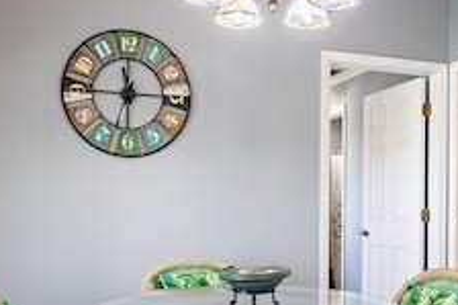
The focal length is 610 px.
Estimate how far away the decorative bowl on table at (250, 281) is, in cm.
216.2
